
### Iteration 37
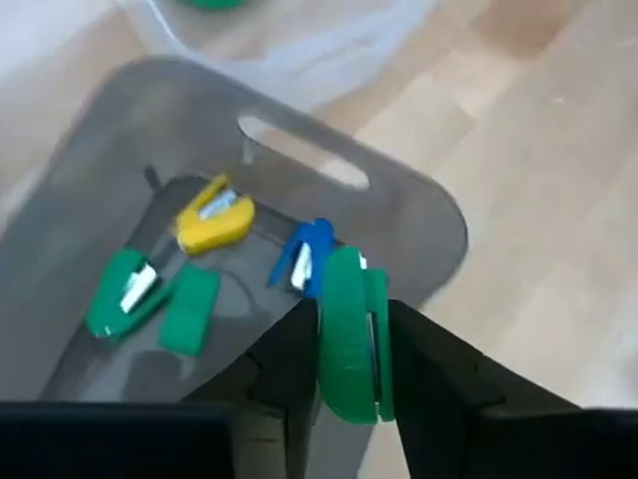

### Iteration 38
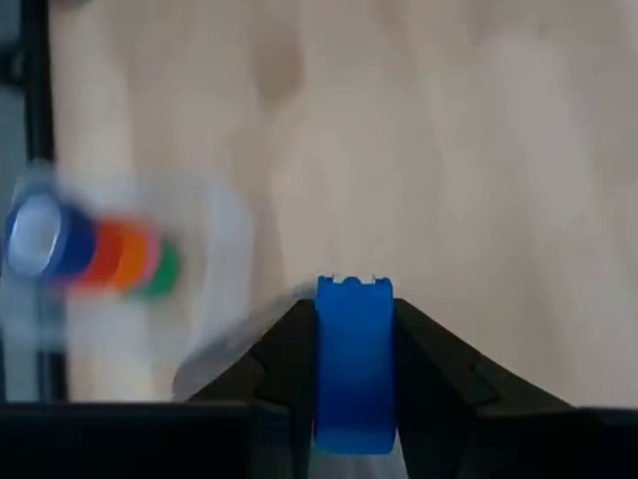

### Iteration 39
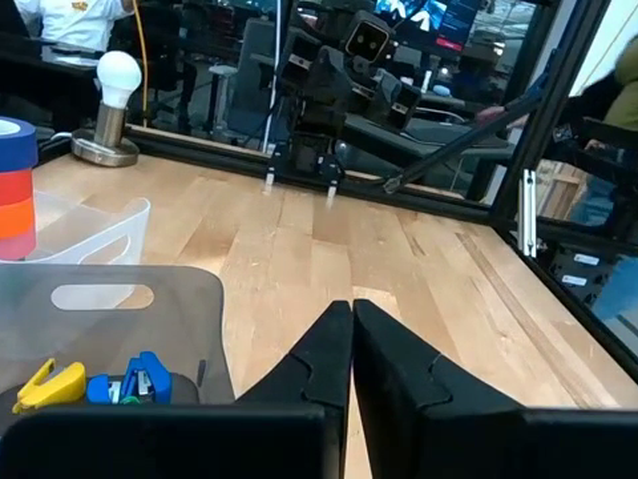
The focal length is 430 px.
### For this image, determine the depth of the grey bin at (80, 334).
27.1 centimetres.

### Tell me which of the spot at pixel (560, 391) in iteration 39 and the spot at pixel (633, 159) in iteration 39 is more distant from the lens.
The spot at pixel (633, 159) in iteration 39.

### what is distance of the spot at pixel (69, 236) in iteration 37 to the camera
20.4 centimetres.

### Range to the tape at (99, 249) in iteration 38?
29.3 centimetres.

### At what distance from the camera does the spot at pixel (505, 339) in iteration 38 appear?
30.1 centimetres.

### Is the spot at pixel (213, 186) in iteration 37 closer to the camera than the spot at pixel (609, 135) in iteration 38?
Yes.

